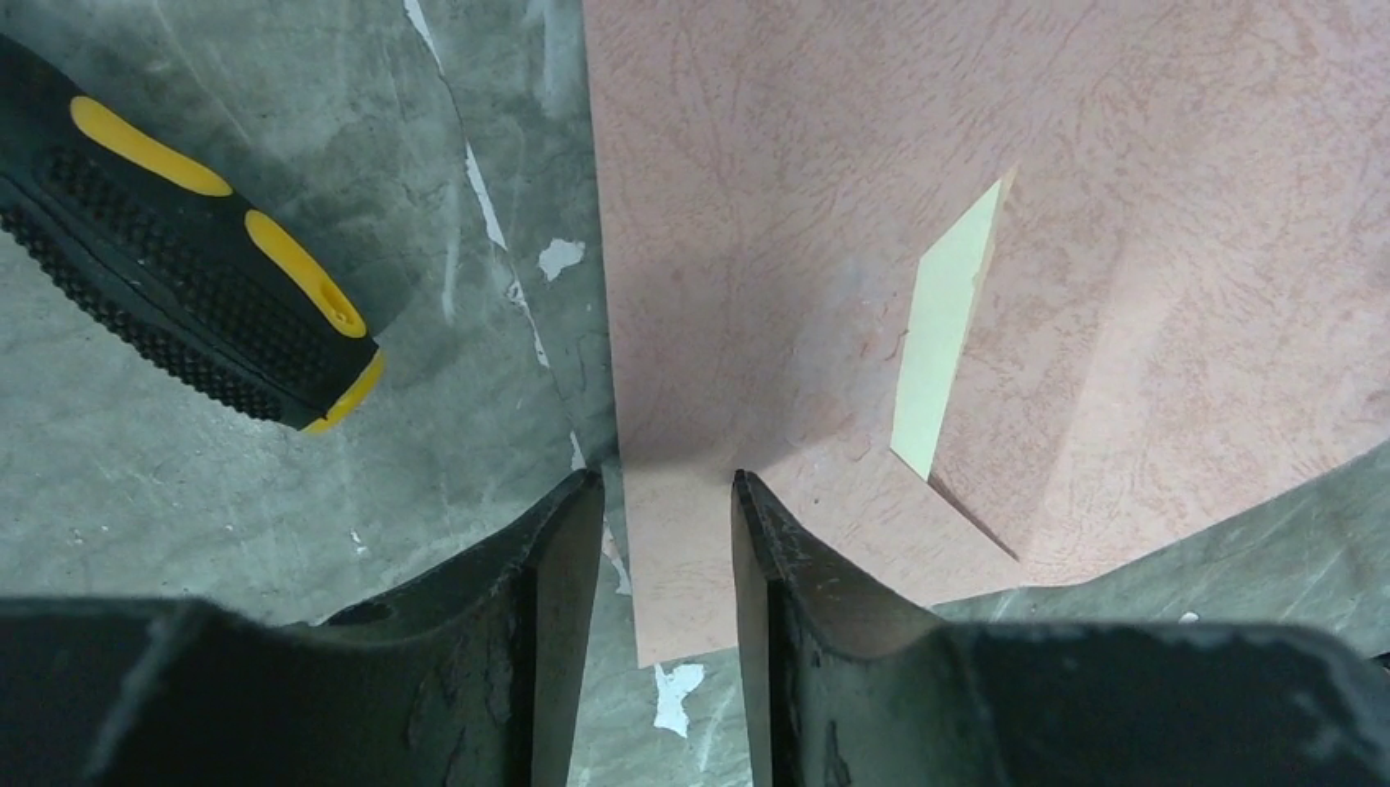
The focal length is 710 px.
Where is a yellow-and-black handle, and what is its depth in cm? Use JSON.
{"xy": [176, 263], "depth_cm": 8.9}
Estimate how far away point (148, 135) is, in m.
0.10
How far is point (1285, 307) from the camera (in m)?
0.17
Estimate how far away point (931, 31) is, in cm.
11.6
